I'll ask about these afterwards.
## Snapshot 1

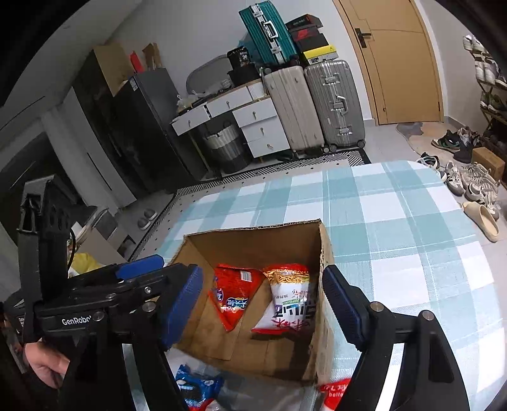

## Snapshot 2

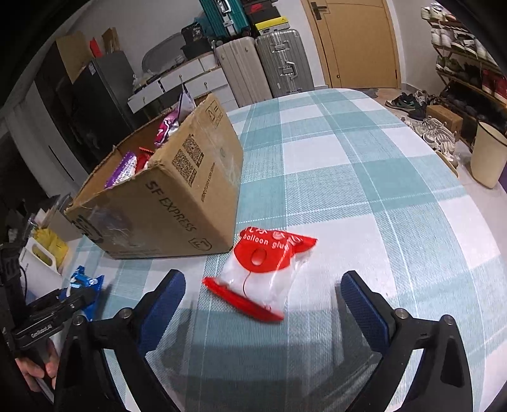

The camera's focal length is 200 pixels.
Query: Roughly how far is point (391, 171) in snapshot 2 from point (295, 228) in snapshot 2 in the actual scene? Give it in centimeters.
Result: Roughly 12.7 centimetres.
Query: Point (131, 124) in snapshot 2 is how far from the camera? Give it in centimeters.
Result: That's 145.4 centimetres.
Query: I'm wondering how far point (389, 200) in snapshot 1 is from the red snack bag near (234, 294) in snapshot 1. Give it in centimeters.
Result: Straight line: 30.5 centimetres.
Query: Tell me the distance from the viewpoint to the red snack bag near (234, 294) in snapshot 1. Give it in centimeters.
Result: 24.0 centimetres or so.
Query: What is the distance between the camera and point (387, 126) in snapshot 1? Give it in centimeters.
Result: Point (387, 126) in snapshot 1 sits about 153.4 centimetres away.
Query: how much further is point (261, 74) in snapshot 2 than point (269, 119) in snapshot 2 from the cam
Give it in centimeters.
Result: That's about 87.3 centimetres.
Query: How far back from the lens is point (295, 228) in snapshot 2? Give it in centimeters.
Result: Around 16.5 centimetres.
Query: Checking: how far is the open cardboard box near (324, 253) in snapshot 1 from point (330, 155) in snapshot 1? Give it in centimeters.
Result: My estimate is 146.9 centimetres.
